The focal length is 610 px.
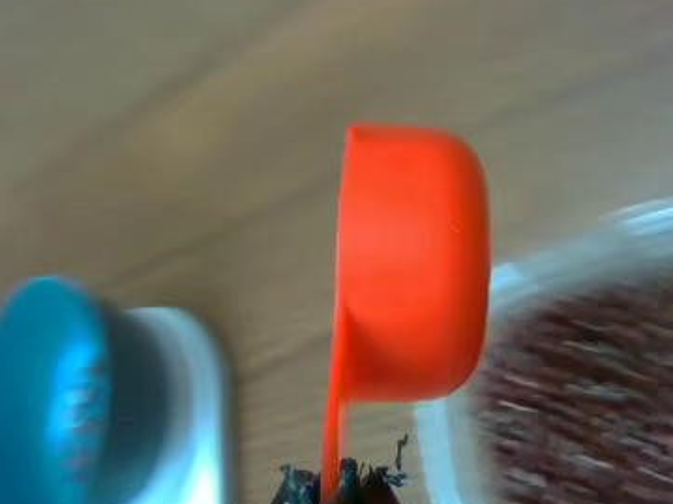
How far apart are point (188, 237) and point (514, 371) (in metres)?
0.31

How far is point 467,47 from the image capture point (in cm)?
35.6

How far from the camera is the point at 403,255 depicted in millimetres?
102

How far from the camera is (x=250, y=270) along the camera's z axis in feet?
1.39

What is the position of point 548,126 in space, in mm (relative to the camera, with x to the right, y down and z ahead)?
(108, -64, 311)

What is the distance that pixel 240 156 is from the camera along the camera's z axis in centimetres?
46.3

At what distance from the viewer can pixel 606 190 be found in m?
0.28

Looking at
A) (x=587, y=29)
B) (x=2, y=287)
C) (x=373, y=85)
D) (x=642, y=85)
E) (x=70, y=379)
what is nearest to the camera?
(x=642, y=85)

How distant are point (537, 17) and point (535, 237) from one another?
12.5 cm

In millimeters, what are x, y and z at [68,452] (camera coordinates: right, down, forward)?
(-191, 143, 431)

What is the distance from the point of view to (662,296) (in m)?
0.22

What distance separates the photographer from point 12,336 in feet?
1.38

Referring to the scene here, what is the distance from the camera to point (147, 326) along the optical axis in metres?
0.39

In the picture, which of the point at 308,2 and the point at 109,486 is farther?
the point at 308,2

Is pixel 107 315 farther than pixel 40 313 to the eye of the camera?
No

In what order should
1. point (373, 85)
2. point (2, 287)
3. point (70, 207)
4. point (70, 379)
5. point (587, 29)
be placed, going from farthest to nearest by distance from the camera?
point (2, 287) > point (70, 207) > point (70, 379) > point (373, 85) > point (587, 29)

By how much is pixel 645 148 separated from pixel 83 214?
0.50 meters

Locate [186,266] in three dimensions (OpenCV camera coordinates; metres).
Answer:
(-0.114, 0.012, 0.470)

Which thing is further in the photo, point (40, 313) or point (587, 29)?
point (40, 313)

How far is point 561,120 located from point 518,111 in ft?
0.08

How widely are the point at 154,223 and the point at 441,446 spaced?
0.36 meters

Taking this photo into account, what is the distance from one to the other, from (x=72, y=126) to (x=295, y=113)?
0.942 ft

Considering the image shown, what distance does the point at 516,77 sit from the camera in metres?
0.33
